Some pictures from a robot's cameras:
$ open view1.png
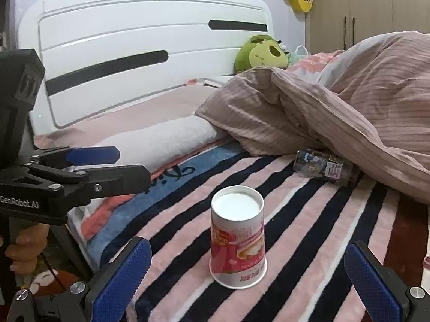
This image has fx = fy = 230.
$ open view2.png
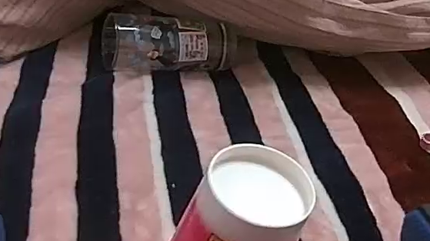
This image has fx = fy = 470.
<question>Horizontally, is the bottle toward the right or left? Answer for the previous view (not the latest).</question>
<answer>right</answer>
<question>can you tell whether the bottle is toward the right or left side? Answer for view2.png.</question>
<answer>left</answer>
